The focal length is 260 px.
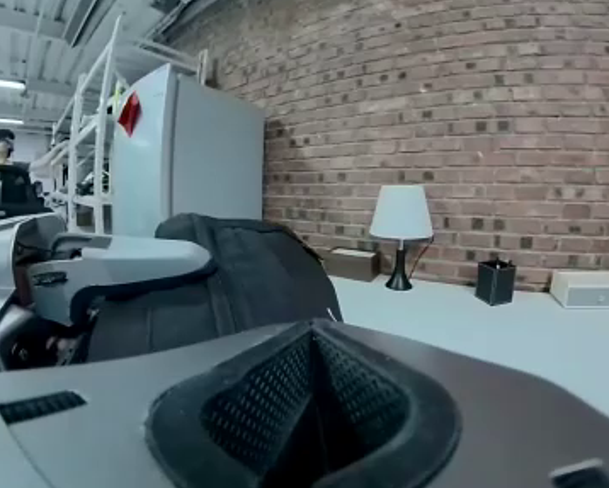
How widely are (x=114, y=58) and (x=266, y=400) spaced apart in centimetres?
160.5

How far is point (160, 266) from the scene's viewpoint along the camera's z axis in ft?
0.47

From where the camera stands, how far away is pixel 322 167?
1.12 m

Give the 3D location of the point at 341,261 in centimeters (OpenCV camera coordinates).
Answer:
(14.1, 6.8, 99.9)

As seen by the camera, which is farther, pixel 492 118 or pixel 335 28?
pixel 335 28

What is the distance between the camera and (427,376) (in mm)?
70

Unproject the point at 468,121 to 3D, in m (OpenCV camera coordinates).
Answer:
(0.599, -0.424, 0.760)

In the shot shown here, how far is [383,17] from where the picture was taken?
82.0 cm

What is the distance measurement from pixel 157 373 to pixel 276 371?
0.127 ft

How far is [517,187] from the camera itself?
0.72 meters

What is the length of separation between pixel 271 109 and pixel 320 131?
0.34m

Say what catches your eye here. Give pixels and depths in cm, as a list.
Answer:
- backpack (235, 266): 17.4 cm
- table (533, 342): 47.7 cm

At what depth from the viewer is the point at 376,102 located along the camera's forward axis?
92.7cm

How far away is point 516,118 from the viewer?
2.185ft

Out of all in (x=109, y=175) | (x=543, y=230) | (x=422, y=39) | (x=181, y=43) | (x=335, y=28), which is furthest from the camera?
(x=181, y=43)

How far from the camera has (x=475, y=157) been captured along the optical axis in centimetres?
77.6

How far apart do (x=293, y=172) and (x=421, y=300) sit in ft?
2.62

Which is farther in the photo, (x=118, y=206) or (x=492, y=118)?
(x=118, y=206)
